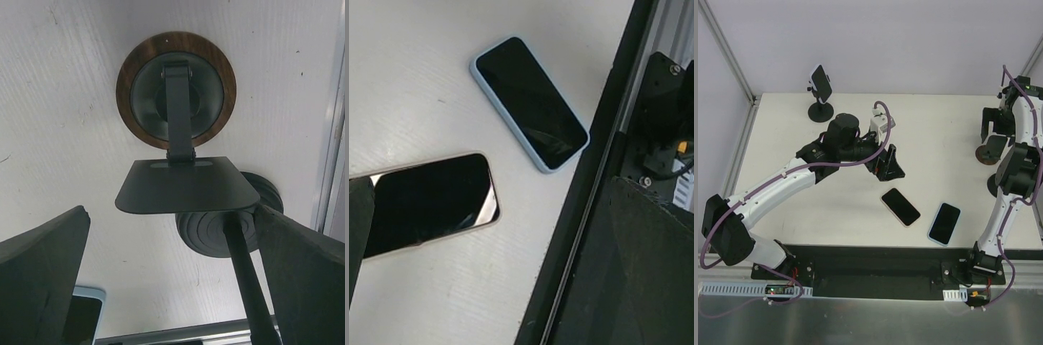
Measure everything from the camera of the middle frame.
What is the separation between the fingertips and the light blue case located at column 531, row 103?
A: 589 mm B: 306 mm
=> B
